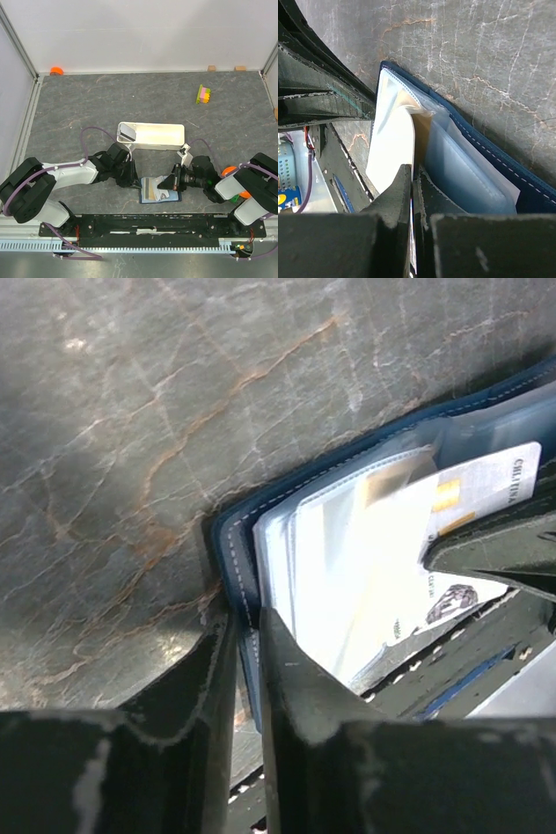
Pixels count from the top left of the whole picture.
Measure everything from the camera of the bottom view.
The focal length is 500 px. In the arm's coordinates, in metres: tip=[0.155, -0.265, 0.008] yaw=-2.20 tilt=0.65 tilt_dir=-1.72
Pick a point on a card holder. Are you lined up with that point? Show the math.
Card holder: at (233, 542)
Going straight down, the gripper lands at: (237, 612)
Offset right in the picture: about -0.005 m
Offset up in the picture: about 0.030 m
Picture right, in the arm's axes = (cos(yaw), sin(yaw)) = (cos(-2.20), sin(-2.20)) = (-0.589, -0.808)
Picture up, in the arm's axes = (-sin(yaw), cos(yaw)) = (0.808, -0.589)
Move = offset right * picture right + offset up * picture up = -0.005 * (-0.589, -0.808) + 0.030 * (0.808, -0.589) = (0.027, -0.014) m
New position = tip + move = (0.155, -0.265) + (0.027, -0.014) = (0.182, -0.279) m
Distance to move = sqrt(0.027^2 + (-0.014)^2) = 0.030 m
Lined up (within 0.02 m)? 0.030 >= 0.02, so no
